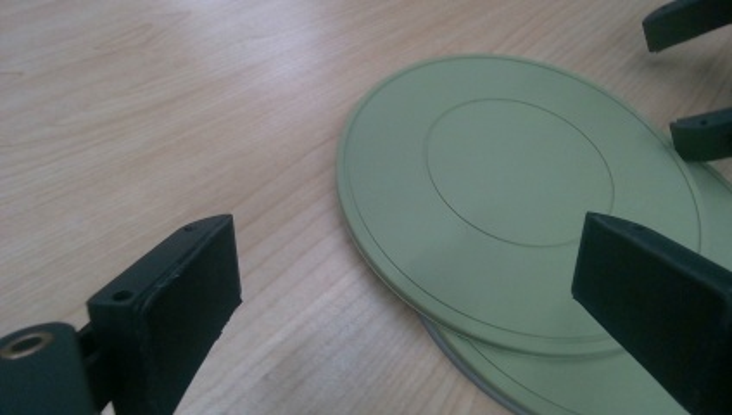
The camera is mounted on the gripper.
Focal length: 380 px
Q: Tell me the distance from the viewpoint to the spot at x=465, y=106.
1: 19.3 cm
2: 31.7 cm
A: 1
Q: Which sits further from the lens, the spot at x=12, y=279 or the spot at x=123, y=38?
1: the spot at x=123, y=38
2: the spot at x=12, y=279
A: 1
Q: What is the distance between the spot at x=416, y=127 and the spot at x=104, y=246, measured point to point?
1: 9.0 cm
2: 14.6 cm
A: 2
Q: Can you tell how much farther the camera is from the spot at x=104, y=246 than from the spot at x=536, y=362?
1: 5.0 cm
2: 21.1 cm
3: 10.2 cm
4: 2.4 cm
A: 4
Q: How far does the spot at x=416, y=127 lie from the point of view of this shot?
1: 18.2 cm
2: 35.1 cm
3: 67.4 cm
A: 1
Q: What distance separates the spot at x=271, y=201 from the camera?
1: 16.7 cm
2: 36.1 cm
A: 1
